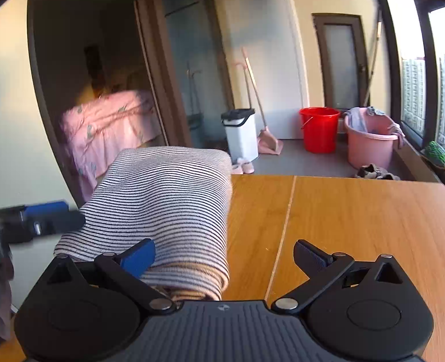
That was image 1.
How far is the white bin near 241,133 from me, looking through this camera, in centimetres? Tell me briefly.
About 146 cm from the camera.
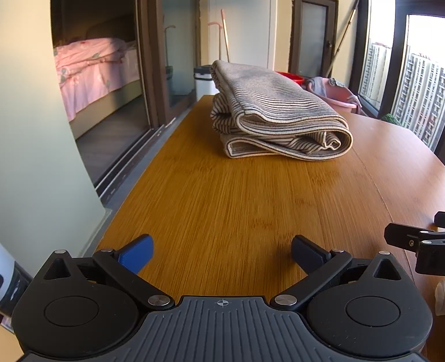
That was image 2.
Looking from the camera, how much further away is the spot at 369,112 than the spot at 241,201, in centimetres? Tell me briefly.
The spot at 369,112 sits 115 cm further back.
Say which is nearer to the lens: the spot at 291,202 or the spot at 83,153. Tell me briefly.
The closer one is the spot at 291,202.
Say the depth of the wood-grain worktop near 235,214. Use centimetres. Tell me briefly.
The wood-grain worktop near 235,214 sits about 18 cm away.
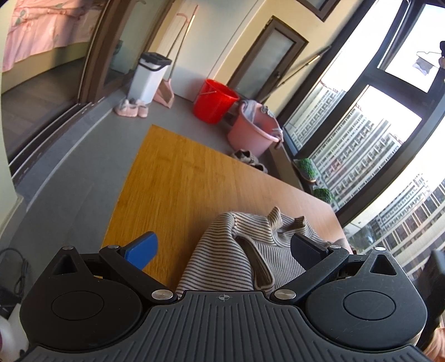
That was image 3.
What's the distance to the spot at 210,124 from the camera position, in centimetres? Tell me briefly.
Close to 176 cm.
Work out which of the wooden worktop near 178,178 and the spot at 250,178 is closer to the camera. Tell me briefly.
Pretty sure it's the wooden worktop near 178,178.
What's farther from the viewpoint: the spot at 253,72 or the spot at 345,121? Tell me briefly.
I think the spot at 253,72.
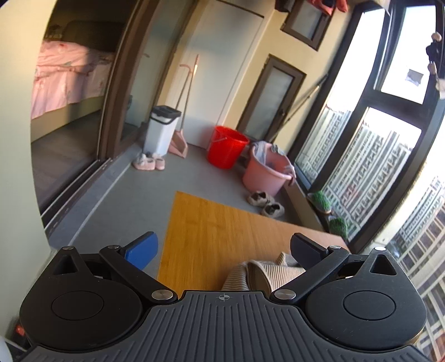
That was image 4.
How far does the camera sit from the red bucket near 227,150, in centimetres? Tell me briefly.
About 179 cm.
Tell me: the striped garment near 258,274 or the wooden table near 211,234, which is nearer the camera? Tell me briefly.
The striped garment.
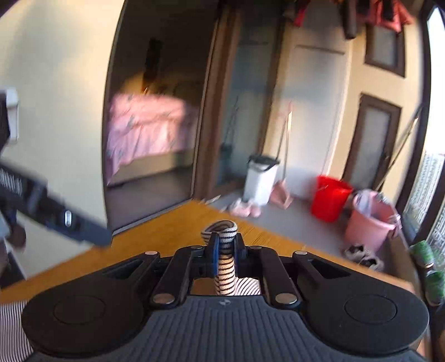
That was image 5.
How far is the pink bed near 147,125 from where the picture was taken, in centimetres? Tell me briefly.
Estimated at 140 cm.
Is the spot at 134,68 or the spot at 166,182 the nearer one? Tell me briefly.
I'd say the spot at 166,182.
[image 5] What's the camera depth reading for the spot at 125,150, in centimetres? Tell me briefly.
Estimated at 134 cm.
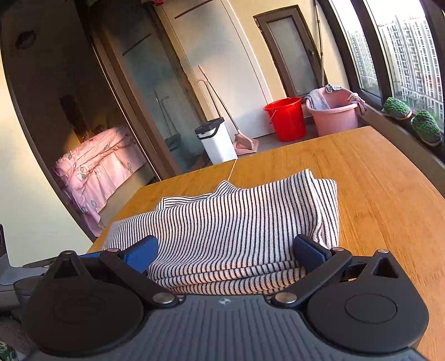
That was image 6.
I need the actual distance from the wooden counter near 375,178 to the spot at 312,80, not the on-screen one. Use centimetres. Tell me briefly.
Approximately 181 cm.
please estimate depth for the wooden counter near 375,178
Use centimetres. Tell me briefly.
Somewhere near 19 cm.
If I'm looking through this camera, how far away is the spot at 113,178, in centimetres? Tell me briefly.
Estimated at 152 cm.
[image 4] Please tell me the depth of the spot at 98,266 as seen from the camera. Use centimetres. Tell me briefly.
Approximately 8 cm.
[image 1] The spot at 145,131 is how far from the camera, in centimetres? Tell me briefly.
About 167 cm from the camera.
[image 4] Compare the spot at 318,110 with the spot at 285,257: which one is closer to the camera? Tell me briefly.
The spot at 285,257, by the look of it.
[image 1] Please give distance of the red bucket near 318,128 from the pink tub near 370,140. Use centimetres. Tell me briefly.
roughly 45 cm
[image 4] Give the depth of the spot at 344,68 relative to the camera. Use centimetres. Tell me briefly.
Roughly 157 cm from the viewpoint.
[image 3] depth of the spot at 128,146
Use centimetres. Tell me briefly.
Its depth is about 104 cm.
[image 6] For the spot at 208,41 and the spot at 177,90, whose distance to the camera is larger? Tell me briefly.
The spot at 177,90 is further.
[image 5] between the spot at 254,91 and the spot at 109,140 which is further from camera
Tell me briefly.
Farther: the spot at 254,91
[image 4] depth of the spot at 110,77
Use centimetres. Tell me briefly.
Roughly 90 cm.
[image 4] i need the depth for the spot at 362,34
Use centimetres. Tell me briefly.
129 cm or so.
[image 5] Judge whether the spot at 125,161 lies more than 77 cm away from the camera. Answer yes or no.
yes
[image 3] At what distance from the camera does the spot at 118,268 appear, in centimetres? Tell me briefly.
Looks like 7 cm.
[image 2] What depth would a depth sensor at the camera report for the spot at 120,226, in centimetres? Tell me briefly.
It's 17 cm away.
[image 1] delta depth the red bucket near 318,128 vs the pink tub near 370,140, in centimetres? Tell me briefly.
The gap is 38 cm.
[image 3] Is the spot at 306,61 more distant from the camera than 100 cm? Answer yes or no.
yes
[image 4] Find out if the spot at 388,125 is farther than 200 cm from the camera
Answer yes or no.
no
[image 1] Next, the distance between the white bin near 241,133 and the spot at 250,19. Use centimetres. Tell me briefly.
Looks like 107 cm.
